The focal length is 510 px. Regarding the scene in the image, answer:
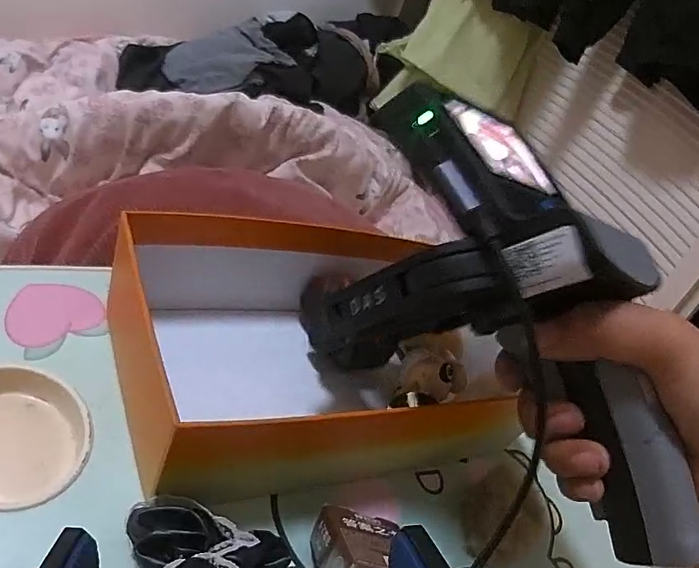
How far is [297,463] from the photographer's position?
7.89 inches

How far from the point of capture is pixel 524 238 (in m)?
0.168

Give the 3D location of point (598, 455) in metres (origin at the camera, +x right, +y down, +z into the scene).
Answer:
(0.095, 0.056, 0.166)

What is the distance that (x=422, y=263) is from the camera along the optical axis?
189 millimetres

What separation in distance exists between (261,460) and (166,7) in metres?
1.343

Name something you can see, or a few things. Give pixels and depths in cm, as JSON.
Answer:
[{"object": "fluffy ball", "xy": [500, 510], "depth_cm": 27.7}, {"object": "box", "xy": [245, 444], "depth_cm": 17.1}, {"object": "brown carton", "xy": [356, 560], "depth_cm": 16.4}]

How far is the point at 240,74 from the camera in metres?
0.989

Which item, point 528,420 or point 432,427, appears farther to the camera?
point 432,427

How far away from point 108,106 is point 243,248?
1.280ft

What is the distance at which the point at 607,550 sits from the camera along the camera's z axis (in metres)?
0.296

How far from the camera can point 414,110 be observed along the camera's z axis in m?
0.207

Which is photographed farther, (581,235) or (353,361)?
(353,361)

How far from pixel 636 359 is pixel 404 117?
5.14 inches

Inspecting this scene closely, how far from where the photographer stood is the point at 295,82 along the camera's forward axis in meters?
1.072

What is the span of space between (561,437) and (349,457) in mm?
94

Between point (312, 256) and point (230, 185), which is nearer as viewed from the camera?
point (312, 256)

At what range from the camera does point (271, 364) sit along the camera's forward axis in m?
0.279

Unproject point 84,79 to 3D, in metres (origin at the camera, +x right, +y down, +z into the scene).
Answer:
(-0.456, -0.409, 0.805)
